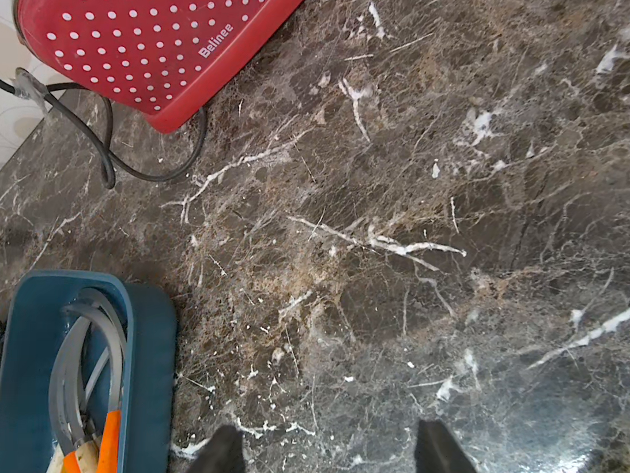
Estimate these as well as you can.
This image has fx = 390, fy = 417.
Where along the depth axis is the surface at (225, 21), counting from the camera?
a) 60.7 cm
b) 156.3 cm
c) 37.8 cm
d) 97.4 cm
c
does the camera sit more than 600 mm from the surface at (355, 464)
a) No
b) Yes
a
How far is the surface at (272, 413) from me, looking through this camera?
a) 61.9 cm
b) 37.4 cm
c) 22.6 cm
b
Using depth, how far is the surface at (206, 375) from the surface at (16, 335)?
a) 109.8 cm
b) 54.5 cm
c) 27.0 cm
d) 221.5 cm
c
